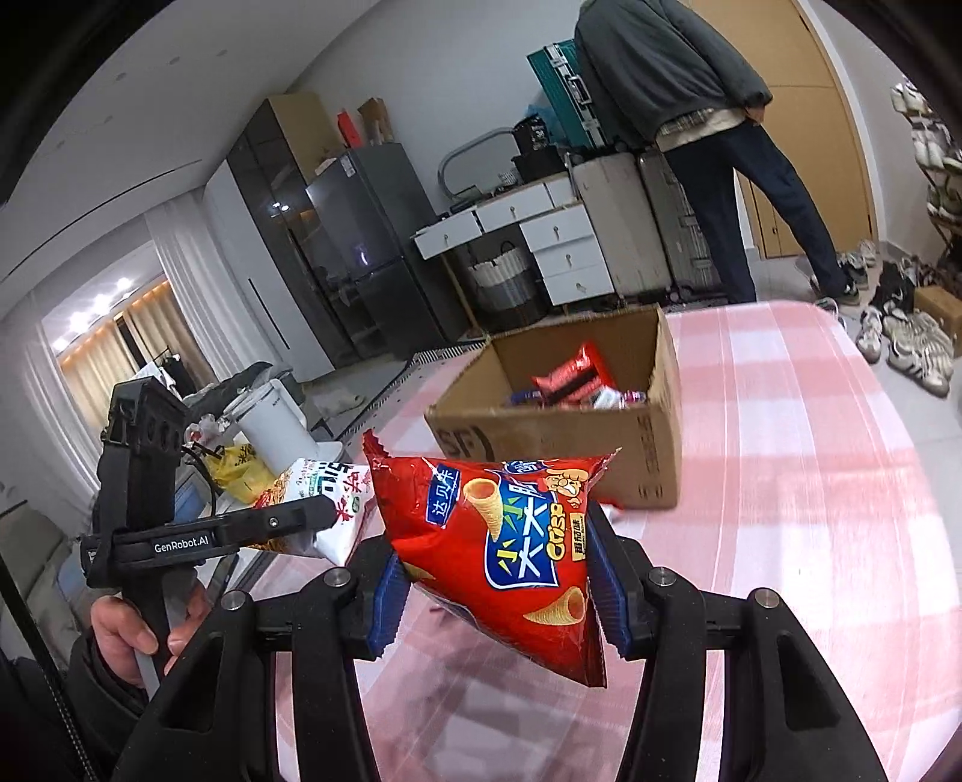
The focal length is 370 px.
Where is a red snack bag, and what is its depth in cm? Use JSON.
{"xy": [586, 373], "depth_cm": 34.9}
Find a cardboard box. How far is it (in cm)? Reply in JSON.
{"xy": [472, 424], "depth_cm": 27.7}
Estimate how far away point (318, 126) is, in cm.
191.4
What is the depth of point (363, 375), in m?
2.714
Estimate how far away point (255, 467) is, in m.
0.811
